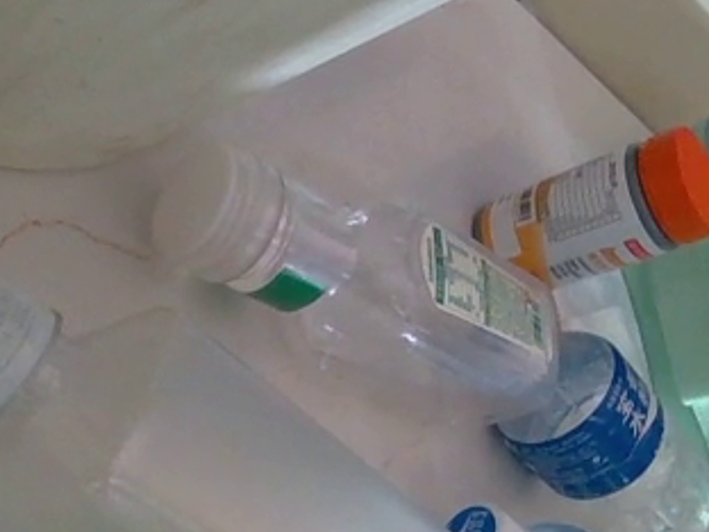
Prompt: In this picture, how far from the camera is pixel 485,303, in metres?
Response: approximately 0.316 metres

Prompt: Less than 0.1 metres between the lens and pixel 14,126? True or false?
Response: false

